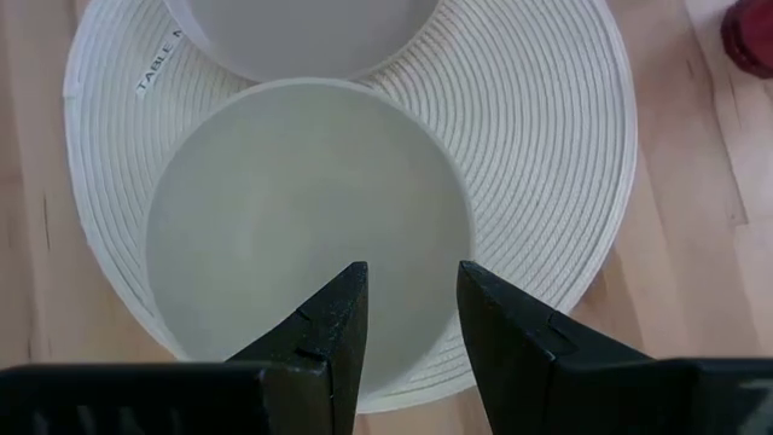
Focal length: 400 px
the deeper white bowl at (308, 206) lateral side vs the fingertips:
left
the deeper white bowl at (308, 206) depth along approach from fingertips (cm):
14
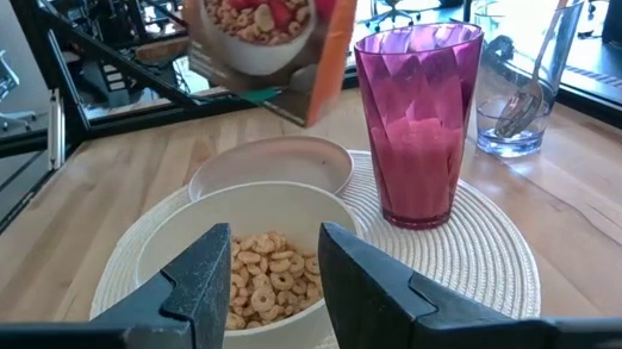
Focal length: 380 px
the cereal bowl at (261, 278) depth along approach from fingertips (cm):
11
